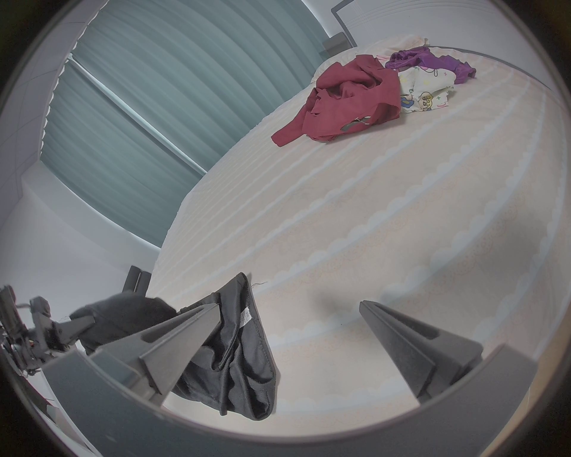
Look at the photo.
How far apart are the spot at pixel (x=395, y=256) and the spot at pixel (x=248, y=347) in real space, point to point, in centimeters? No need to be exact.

Approximately 20 centimeters

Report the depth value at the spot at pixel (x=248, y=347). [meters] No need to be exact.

Approximately 0.16 meters

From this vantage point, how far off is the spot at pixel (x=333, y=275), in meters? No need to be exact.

Approximately 0.16 meters

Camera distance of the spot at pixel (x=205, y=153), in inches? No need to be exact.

Approximately 53 inches

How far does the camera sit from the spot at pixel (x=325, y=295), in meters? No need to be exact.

Approximately 0.15 meters

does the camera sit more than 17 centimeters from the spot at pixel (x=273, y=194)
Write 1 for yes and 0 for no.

1

